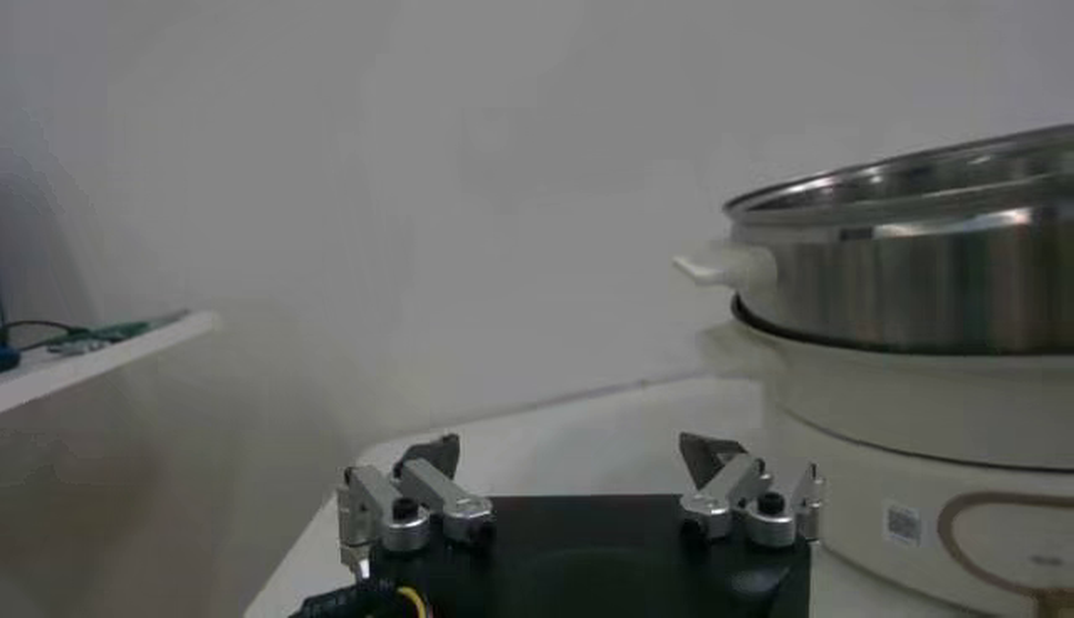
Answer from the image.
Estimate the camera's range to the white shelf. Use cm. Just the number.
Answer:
40.3
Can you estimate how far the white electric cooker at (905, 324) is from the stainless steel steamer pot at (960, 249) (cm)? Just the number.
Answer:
4.0
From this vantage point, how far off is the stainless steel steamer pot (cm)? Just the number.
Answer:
23.2
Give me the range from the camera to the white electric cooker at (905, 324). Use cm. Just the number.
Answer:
25.5
